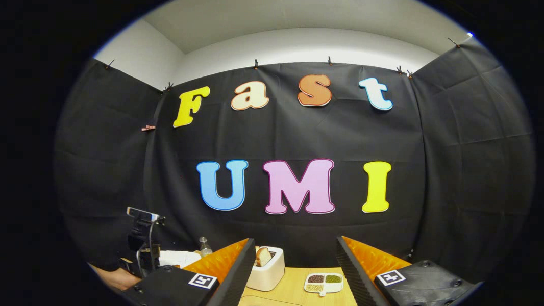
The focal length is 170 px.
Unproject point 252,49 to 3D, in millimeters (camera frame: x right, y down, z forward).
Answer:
(-201, -1016, 1140)

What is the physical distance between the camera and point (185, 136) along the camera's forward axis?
3.211 feet

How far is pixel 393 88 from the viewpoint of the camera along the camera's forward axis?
77.5cm

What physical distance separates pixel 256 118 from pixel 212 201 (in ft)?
1.962

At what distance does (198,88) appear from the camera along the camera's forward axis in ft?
3.459

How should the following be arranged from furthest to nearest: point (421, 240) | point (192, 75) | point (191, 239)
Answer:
point (192, 75) > point (191, 239) > point (421, 240)

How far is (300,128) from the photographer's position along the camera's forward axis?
841mm

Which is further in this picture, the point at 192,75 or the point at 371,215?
the point at 192,75

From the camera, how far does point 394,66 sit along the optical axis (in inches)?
33.15

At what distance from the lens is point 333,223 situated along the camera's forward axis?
705 millimetres

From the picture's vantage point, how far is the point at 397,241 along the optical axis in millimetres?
589

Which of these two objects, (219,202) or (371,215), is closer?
(371,215)

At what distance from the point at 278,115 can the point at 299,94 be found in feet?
0.636

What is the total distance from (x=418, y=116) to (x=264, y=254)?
3.987 feet

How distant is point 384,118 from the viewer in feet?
2.476

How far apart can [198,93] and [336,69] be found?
953mm

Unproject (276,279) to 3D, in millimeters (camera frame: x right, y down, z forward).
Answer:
(-4, 574, 472)

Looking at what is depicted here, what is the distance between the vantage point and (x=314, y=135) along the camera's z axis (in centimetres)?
81.8

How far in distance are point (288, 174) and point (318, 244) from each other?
1.473ft

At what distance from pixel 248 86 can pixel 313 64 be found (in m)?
0.457

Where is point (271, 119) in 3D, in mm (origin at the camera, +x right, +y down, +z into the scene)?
(-4, -209, 888)

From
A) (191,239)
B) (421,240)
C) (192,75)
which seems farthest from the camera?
(192,75)
